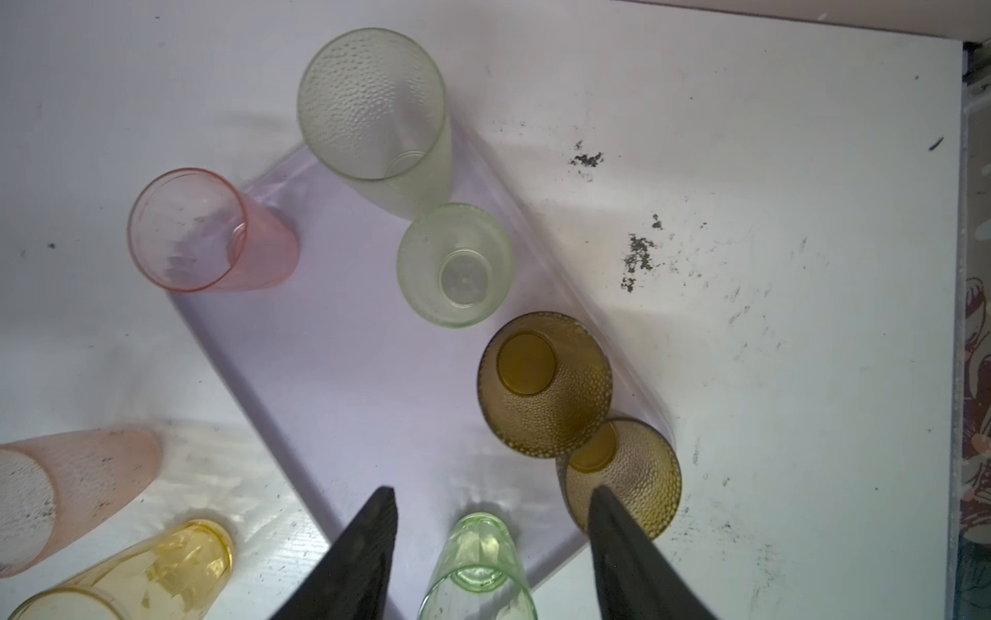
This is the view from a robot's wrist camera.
what side of the gripper is the amber tumbler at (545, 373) on, horizontally speaking, in this image?

Right

Answer right or left: which side of the gripper is the pale lilac tray at (349, 380) on in the image?

Left

After a forward step of 37 cm, would the gripper's fingertips sit short of the amber tumbler? True or false?

False

